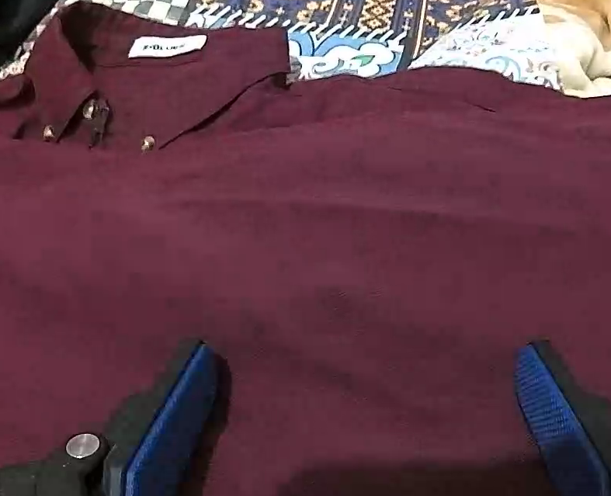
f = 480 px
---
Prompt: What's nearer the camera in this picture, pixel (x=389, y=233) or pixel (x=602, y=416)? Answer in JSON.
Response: {"estimate": "pixel (x=602, y=416)"}

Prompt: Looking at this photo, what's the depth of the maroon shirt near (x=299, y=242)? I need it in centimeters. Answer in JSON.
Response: {"estimate_cm": 14.8}

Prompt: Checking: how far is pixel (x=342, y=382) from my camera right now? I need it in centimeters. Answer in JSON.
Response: {"estimate_cm": 12.0}

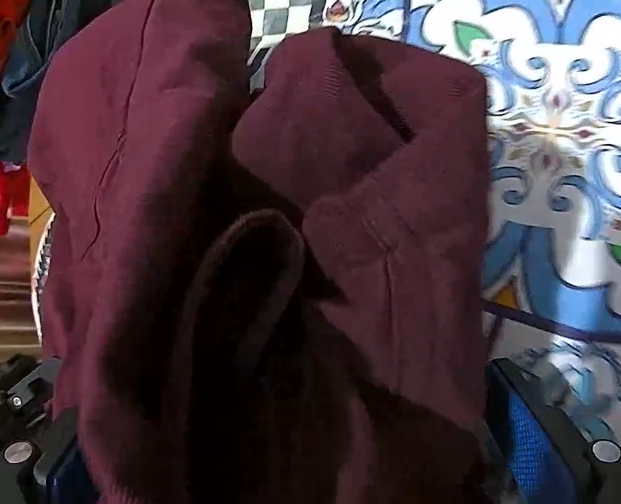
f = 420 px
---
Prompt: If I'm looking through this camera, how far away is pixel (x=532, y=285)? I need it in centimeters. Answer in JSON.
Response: {"estimate_cm": 12.0}

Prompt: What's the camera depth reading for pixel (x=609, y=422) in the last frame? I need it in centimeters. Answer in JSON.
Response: {"estimate_cm": 9.7}

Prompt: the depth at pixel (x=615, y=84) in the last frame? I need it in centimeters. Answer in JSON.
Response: {"estimate_cm": 10.3}

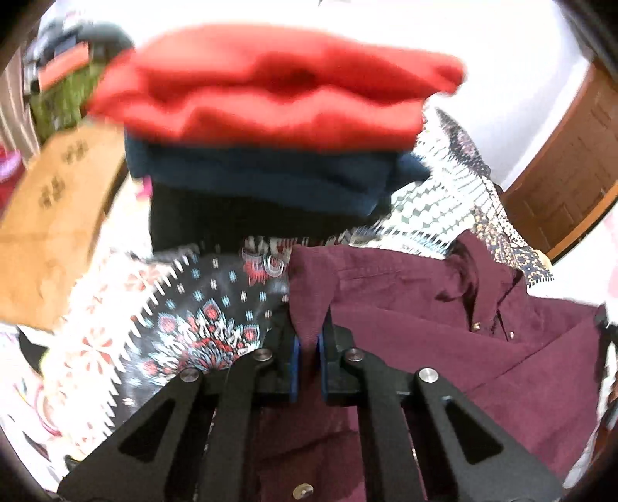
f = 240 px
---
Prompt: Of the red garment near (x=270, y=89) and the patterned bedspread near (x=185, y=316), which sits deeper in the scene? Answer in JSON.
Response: {"estimate": "patterned bedspread"}

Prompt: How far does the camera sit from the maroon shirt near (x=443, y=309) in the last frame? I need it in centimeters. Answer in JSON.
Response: {"estimate_cm": 20.2}

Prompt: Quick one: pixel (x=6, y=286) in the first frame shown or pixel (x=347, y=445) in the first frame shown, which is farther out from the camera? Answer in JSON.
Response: {"estimate": "pixel (x=6, y=286) in the first frame shown"}

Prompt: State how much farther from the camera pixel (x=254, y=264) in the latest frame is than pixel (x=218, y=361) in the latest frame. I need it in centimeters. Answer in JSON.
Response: {"estimate_cm": 6.1}

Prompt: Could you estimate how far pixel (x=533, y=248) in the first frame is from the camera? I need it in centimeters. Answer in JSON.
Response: {"estimate_cm": 13.4}

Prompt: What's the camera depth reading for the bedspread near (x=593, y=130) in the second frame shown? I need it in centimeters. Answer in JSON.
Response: {"estimate_cm": 10.9}

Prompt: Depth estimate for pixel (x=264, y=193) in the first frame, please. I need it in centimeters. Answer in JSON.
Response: {"estimate_cm": 16.3}

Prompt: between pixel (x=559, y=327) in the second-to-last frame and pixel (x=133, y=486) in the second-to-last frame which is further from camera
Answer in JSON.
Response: {"estimate": "pixel (x=559, y=327) in the second-to-last frame"}

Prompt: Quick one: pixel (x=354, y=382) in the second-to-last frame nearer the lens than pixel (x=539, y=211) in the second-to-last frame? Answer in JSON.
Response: {"estimate": true}

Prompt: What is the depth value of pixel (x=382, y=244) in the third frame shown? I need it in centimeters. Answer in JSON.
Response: {"estimate_cm": 25.2}

